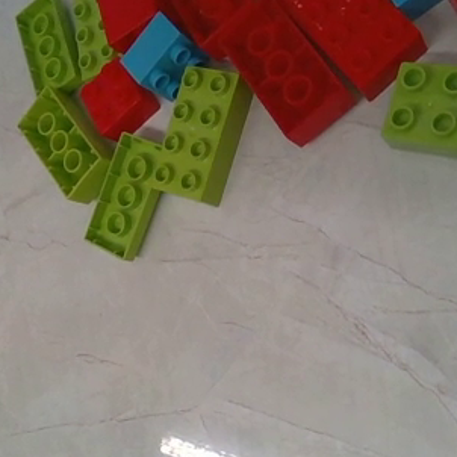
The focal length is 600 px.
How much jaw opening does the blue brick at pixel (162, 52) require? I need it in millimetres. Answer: 28
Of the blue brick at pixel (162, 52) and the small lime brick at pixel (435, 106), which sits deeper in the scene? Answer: blue brick
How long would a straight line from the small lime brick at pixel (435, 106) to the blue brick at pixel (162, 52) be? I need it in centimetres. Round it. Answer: 13
